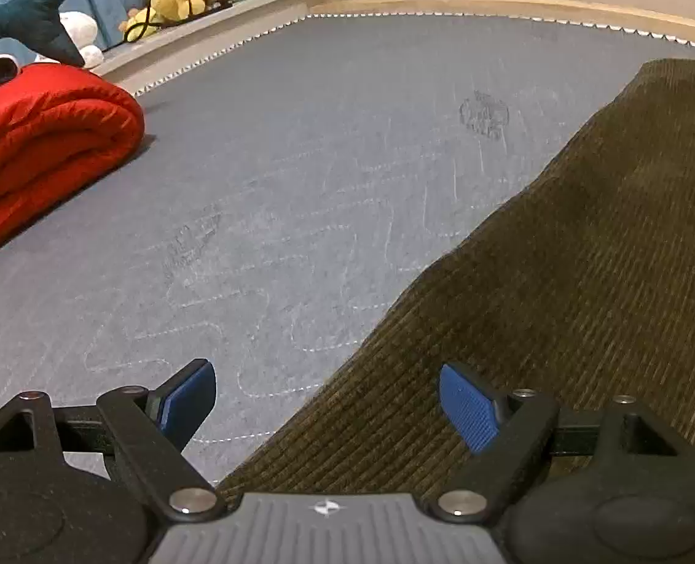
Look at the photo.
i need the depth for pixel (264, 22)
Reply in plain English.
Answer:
Measured from the camera, pixel (264, 22) is 57.9 in away.
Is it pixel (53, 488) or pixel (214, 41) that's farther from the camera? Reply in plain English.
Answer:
Of pixel (53, 488) and pixel (214, 41), the one sitting further away is pixel (214, 41).
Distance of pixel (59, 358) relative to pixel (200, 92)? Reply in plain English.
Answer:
In the real scene, pixel (200, 92) and pixel (59, 358) are separated by 33.8 in, point to point.
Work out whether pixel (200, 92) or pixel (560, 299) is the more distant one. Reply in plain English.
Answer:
Out of pixel (200, 92) and pixel (560, 299), the one further from the camera is pixel (200, 92).
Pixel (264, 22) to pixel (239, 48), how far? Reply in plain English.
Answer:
Measured point to point, pixel (264, 22) and pixel (239, 48) are 7.2 in apart.
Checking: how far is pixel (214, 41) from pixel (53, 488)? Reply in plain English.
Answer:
Pixel (214, 41) and pixel (53, 488) sit about 64.8 in from each other.
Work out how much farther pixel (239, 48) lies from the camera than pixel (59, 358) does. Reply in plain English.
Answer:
The offset in depth of pixel (239, 48) relative to pixel (59, 358) is 38.7 in.
